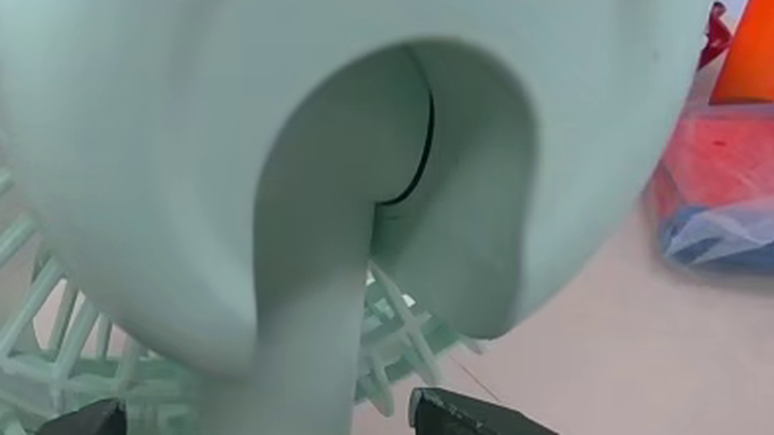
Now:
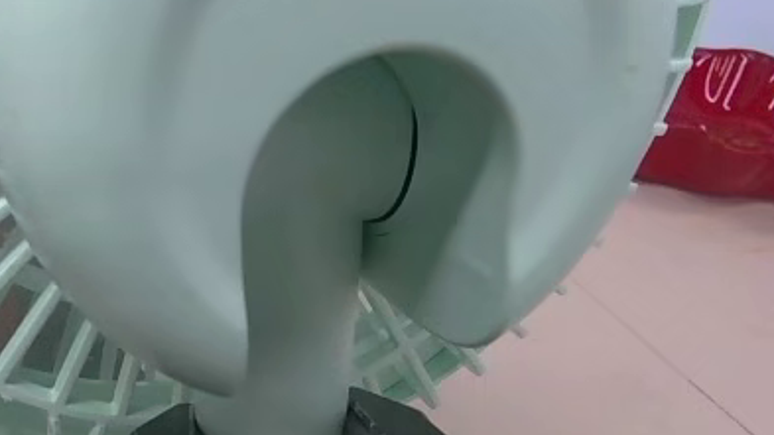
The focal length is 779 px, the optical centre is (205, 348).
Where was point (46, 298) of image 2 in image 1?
moved
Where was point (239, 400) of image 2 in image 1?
moved
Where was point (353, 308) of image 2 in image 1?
moved
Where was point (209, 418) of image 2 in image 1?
moved
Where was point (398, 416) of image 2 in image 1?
on the gripper
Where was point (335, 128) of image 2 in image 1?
moved
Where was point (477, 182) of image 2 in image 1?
moved
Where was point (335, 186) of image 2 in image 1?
moved
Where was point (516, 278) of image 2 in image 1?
moved
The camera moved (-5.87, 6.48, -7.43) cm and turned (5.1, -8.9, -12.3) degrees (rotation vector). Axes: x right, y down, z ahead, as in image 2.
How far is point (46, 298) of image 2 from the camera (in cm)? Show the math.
In image 1: it moved, so can't triangulate
Depth ≈ 8.9 cm
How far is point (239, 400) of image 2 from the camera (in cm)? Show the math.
In image 1: it moved, so can't triangulate
Depth ≈ 7.9 cm
